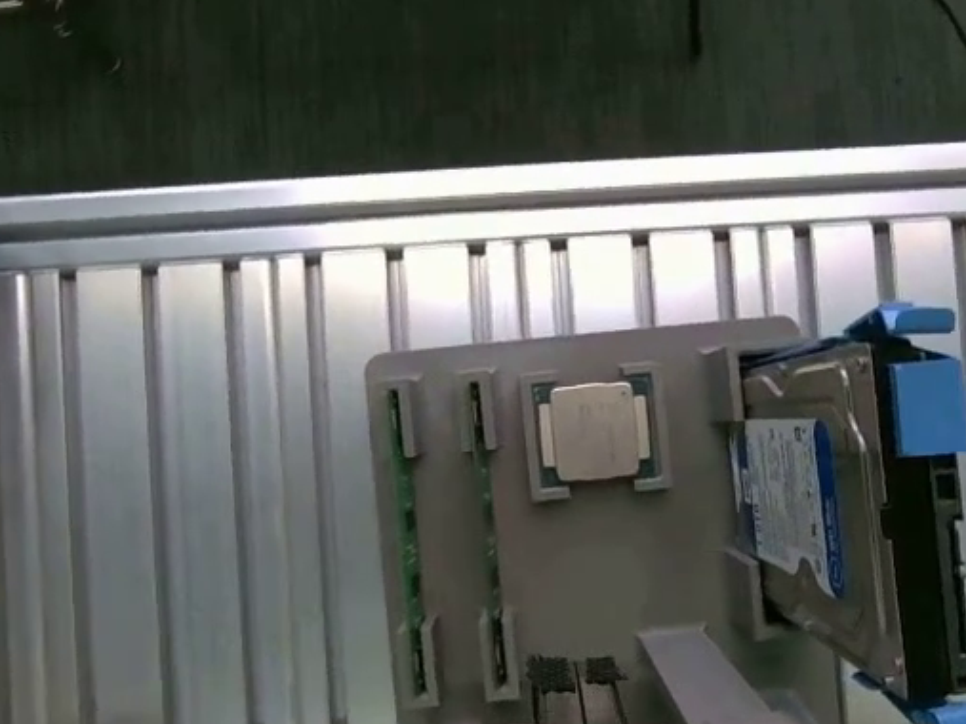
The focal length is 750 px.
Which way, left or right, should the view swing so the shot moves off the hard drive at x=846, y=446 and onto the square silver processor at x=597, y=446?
left
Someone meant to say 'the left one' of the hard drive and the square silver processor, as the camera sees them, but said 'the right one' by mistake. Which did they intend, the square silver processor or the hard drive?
the square silver processor
